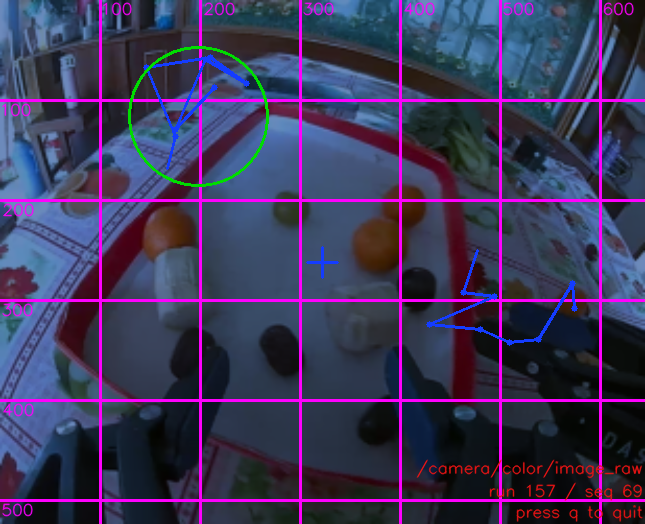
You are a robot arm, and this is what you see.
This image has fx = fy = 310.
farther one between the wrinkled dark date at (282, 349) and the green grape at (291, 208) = green grape
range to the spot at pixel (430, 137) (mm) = 366
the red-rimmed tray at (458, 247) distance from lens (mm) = 211
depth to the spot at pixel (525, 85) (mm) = 1011
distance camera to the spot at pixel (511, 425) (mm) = 151
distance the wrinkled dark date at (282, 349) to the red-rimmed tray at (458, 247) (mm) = 148
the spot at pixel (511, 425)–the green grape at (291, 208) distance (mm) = 209
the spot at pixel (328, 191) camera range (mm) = 253
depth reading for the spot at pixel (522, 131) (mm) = 1092
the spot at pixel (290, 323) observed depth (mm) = 167
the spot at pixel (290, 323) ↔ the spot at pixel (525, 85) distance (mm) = 1535
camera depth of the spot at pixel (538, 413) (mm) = 159
